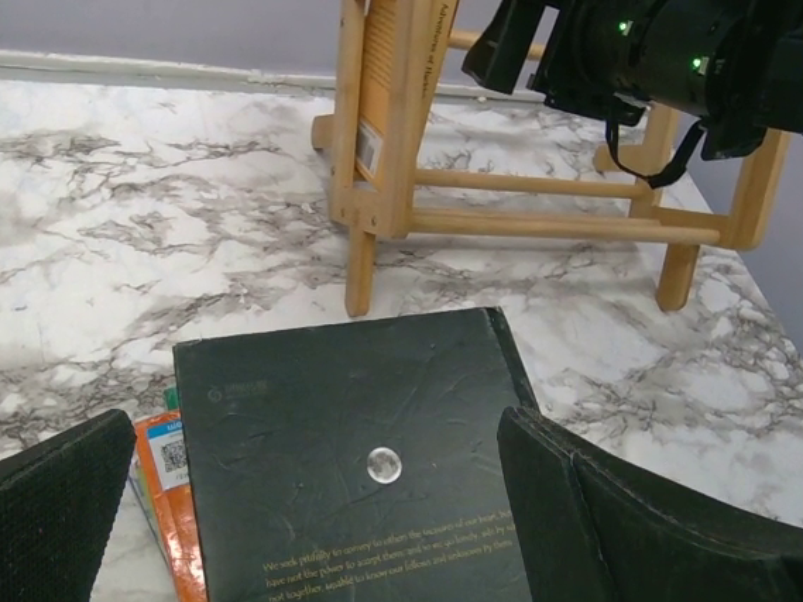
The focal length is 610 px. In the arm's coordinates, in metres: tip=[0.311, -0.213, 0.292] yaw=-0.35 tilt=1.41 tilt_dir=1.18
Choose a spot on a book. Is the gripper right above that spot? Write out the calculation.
Book: pixel (361, 556)
Spot straight below the gripper: (253, 517)
Offset right in the picture ≈ 0.040 m
Offset up in the picture ≈ -0.012 m
Picture right, in the arm's axes = (cos(yaw), sin(yaw)) = (cos(-0.35), sin(-0.35)) = (0.939, -0.343)
Picture up, in the arm's axes = (-sin(yaw), cos(yaw)) = (0.343, 0.939)
Move = offset right × picture right + offset up × picture up = 0.040 × (0.939, -0.343) + (-0.012) × (0.343, 0.939) = (0.033, -0.025) m
Target = tip + move = (0.311, -0.213) + (0.033, -0.025) = (0.344, -0.238) m
Length of the move = √(0.033² + (-0.025)²) = 0.041 m
Lined up (within 0.02 m)? 0.041 ≥ 0.02, so no
